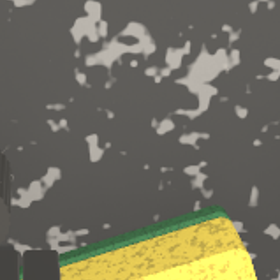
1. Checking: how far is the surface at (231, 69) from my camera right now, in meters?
About 0.197 m
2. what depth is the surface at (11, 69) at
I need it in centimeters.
About 18.7 cm
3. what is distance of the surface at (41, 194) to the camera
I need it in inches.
About 8.0 in
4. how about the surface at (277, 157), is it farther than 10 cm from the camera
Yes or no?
Yes
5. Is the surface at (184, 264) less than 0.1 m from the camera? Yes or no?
No
